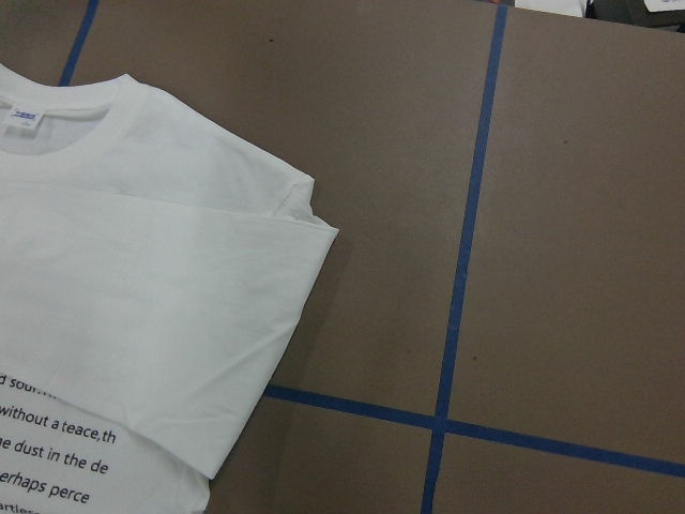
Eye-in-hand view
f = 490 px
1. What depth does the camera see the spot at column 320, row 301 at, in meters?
0.421 m
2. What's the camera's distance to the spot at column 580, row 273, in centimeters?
42.2 cm
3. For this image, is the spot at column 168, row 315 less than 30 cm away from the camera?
No
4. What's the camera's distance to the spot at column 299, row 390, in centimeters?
40.2 cm
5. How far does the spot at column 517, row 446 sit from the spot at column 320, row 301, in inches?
7.7 in
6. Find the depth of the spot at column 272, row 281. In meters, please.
0.416 m
